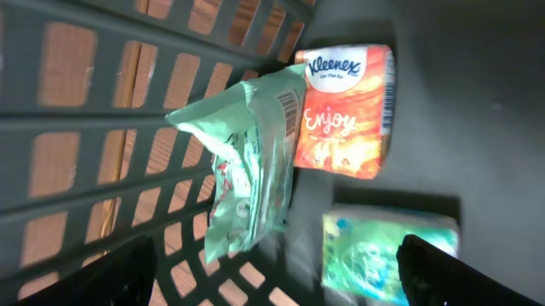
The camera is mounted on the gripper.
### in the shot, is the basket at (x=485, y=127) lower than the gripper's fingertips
No.

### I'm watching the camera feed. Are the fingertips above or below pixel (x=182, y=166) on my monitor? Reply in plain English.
In the frame, the fingertips are below pixel (x=182, y=166).

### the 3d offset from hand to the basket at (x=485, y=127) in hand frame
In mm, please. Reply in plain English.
Your fingertips get to the basket at (x=485, y=127) if you move the hand 117 mm to the right, 19 mm up and 71 mm forward.

